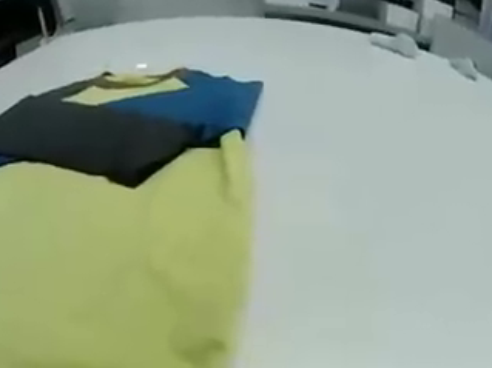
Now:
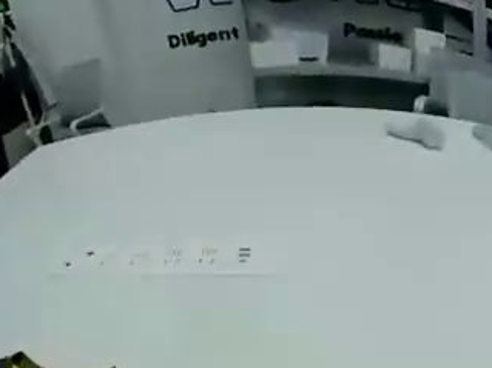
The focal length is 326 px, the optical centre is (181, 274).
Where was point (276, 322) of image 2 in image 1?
[267, 80]
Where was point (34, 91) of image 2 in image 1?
[52, 7]
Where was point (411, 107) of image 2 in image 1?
hidden
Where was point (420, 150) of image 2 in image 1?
[398, 58]
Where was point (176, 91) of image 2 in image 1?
hidden
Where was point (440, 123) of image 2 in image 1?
[421, 52]
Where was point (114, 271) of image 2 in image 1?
[146, 66]
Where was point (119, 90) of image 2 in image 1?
[134, 12]
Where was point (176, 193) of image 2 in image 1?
[194, 42]
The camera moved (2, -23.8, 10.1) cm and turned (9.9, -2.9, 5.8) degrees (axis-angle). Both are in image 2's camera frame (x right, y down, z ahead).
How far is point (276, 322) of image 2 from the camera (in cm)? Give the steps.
Same point in image 1: (267, 80)
Lens distortion: too large to triangulate
Depth ≈ 28.3 cm
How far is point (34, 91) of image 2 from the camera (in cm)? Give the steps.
Same point in image 1: (52, 7)
Lens distortion: too large to triangulate
Depth ≈ 196.6 cm
